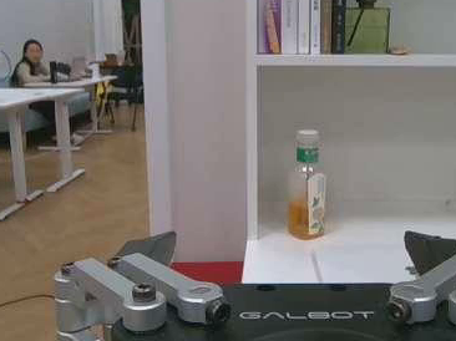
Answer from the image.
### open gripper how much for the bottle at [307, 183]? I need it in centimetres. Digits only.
6.5

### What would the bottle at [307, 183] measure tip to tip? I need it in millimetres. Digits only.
206

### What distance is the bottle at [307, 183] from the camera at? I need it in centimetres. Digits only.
89.9

